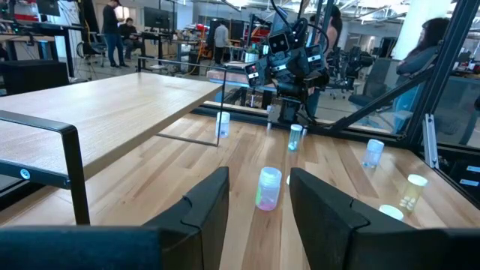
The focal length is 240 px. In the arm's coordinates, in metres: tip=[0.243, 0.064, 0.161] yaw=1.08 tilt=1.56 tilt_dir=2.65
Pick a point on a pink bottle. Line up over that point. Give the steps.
Pink bottle: at (268, 187)
Going straight down, the gripper lands: below the picture
Error right in the picture ~ 0.043 m
Error up in the picture ~ 0.215 m
Picture right, in the arm's axes = (cos(yaw), sin(yaw)) = (cos(1.08), sin(1.08)) = (0.471, 0.882)
Picture up, in the arm's axes = (-sin(yaw), cos(yaw)) = (-0.882, 0.471)
Move = error right * picture right + error up * picture up = 0.043 * (0.471, 0.882) + 0.215 * (-0.882, 0.471) = (-0.169, 0.139) m
Goal = tip + move = (0.243, 0.064) + (-0.169, 0.139) = (0.074, 0.203) m
Length of the move = sqrt((-0.169)**2 + 0.139**2) = 0.219 m
Lined up before moving (within 0.02 m)? 0.219 >= 0.02, so no
